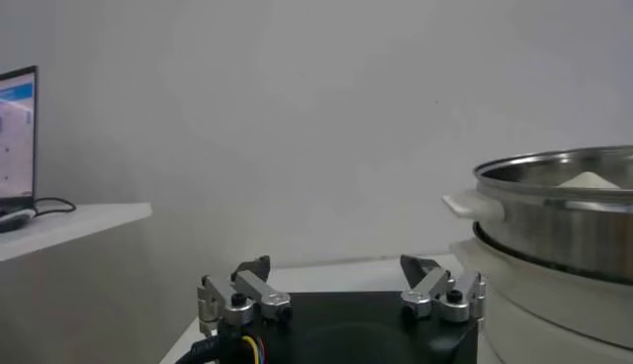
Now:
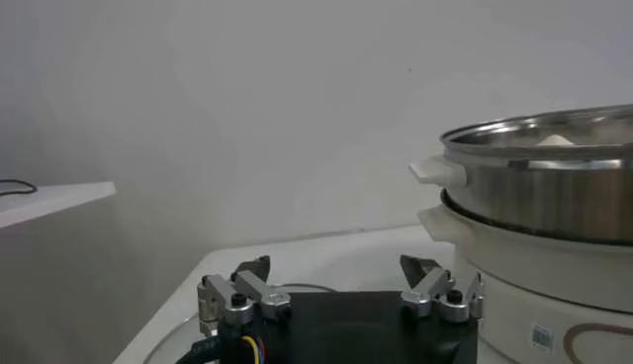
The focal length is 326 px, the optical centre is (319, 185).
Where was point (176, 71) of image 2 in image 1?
[210, 98]
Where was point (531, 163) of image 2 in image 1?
[569, 203]
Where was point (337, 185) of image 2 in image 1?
[361, 211]
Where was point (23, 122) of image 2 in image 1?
[64, 142]
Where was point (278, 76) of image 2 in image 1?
[307, 105]
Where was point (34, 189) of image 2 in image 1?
[73, 207]
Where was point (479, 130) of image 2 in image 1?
[512, 163]
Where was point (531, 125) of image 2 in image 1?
[564, 160]
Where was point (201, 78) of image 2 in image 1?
[233, 105]
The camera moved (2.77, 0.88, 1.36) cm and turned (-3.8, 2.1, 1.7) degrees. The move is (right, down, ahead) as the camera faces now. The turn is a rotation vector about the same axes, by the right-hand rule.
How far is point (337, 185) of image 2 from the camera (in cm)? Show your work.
Same point in image 1: (361, 211)
Lens distortion: small
Corrected for the turn = (361, 211) rotated by (3.8, -2.1, -1.7) degrees = (349, 188)
Shift in x = 349 - 337 = 12 px
Pixels from centre = 349 - 319 = 30 px
Depth = (focal length * move right - pixels from centre * move ahead) / shift = (326 * 2.77 - 30 * 1.36) / 12 = (903.02 - 40.8) / 12 = 862.22 / 12 = 71.9 cm
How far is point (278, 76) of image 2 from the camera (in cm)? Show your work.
Same point in image 1: (307, 105)
Lens distortion: small
Corrected for the turn = (307, 105) rotated by (3.8, -2.1, -1.7) degrees = (292, 82)
Shift in x = 292 - 278 = 14 px
Pixels from centre = 292 - 319 = -27 px
Depth = (focal length * move right - pixels from centre * move ahead) / shift = (326 * 2.77 - (-27) * 1.36) / 14 = (903.02 - (-36.72)) / 14 = 939.74 / 14 = 67.1 cm
